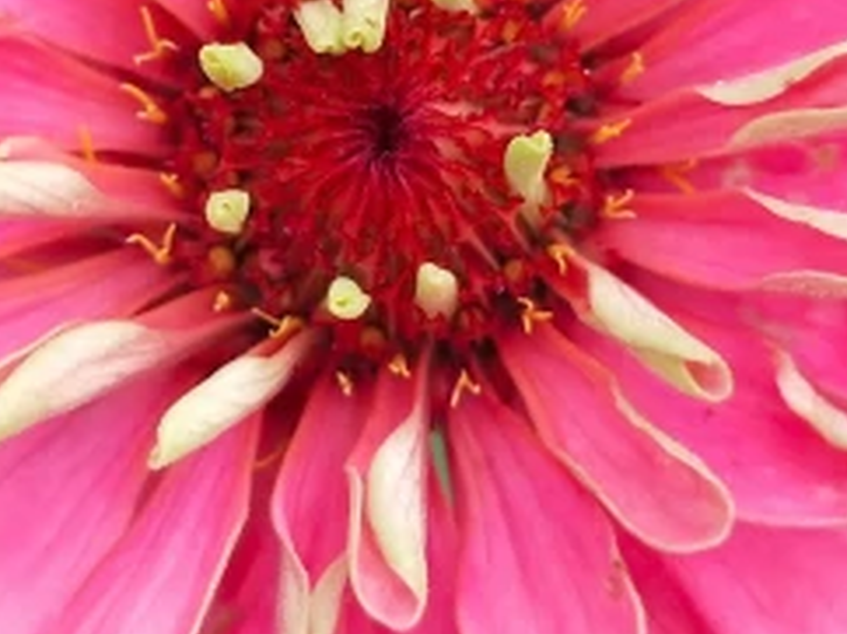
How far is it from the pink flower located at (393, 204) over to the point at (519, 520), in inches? About 0.8 inches, straight-line.
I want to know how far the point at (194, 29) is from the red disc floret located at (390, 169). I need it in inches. About 0.5 inches.
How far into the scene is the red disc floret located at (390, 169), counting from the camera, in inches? The depth is 6.2 inches.
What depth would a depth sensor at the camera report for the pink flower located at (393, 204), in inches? About 6.2 inches.
